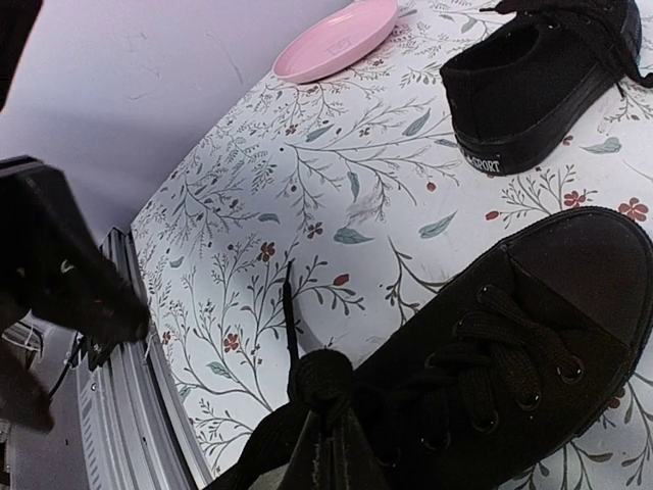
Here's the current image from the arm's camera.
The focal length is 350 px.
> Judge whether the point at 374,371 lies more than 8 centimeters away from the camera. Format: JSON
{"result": true}
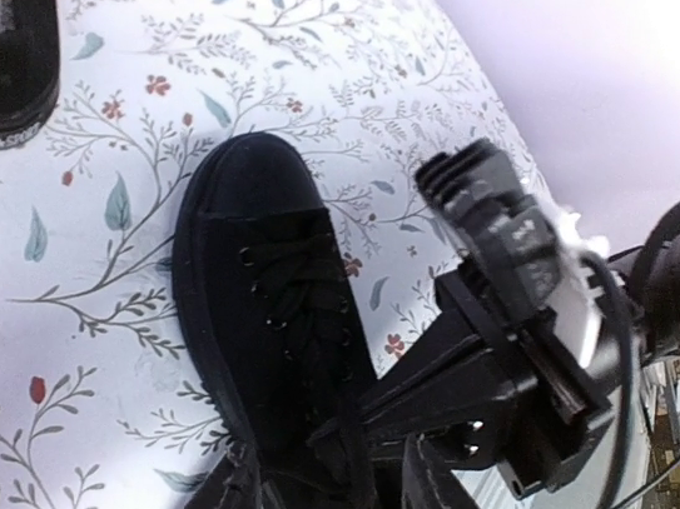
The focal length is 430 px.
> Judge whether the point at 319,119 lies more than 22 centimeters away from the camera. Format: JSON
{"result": true}
